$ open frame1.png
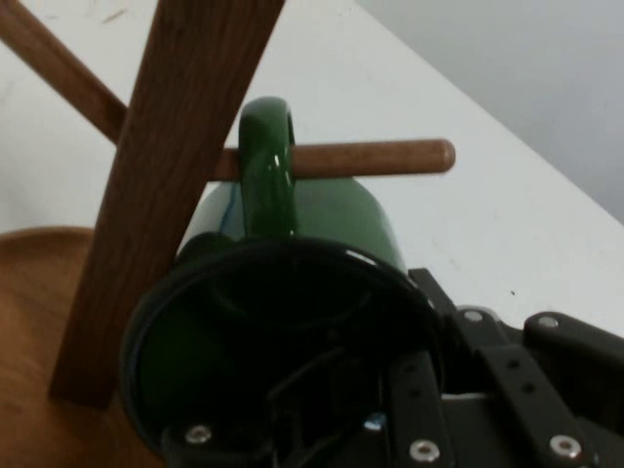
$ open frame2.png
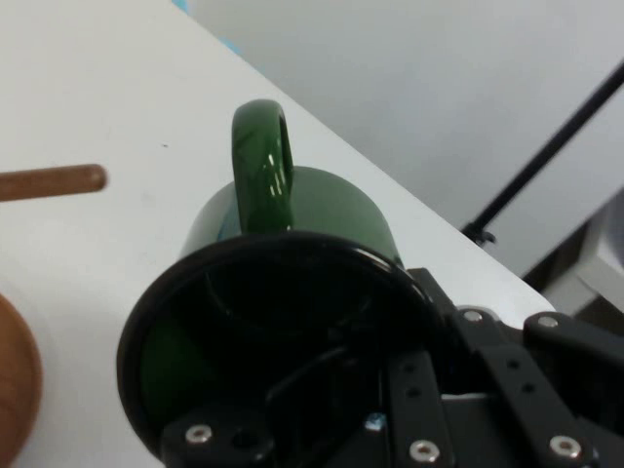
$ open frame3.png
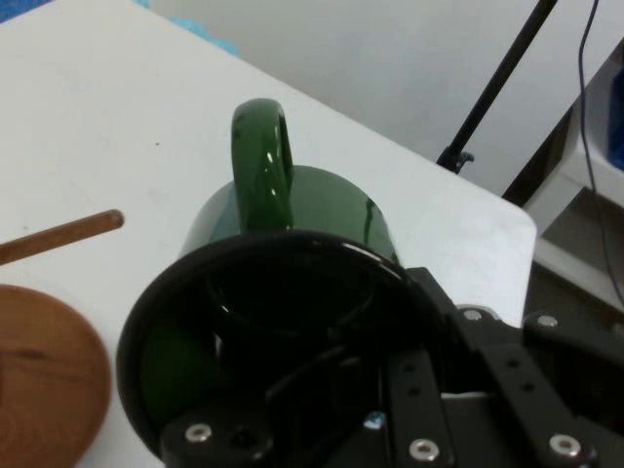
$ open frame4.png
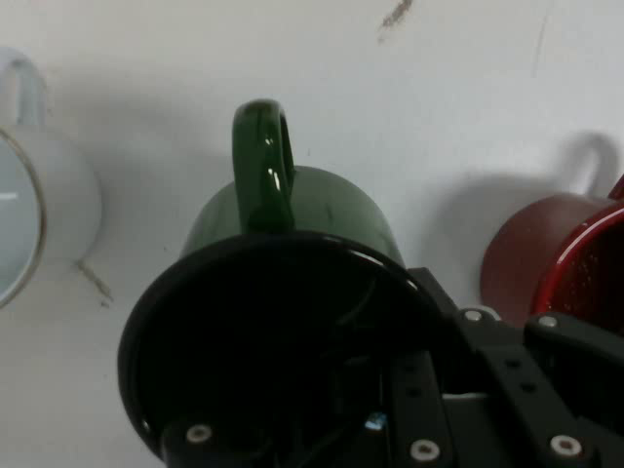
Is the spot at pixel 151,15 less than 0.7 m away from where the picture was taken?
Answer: Yes
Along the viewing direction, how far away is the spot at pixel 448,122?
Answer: I'd say 0.305 m.
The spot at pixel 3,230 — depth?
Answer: The camera is 0.301 m from the spot at pixel 3,230.
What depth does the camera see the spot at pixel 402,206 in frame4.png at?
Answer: About 0.309 m from the camera.
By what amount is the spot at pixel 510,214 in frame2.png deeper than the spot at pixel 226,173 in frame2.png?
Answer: 0.522 m, approximately.
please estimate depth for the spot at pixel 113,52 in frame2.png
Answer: It's about 0.544 m away.
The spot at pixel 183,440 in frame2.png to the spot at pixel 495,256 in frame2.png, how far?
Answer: approx 1.045 m
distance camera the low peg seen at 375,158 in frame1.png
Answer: Roughly 0.149 m.
